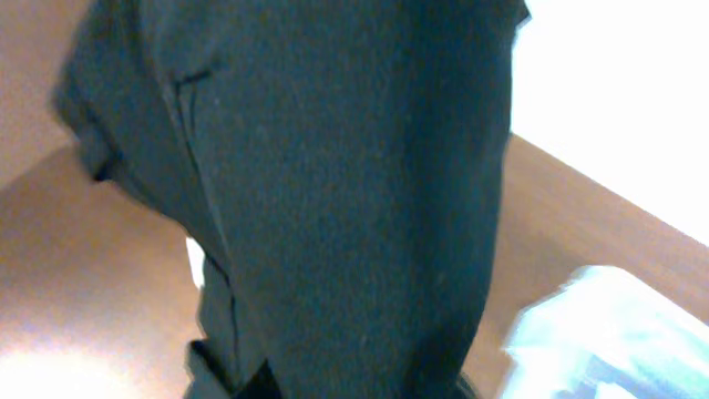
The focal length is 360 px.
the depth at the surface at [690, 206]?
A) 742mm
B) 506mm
B
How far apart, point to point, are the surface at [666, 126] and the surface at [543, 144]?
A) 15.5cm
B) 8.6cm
A
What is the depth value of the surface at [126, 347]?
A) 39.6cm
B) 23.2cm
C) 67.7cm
A
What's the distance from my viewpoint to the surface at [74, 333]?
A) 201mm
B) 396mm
B
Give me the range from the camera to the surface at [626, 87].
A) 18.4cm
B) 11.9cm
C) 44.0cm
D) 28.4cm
C
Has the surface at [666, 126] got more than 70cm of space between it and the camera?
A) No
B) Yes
A
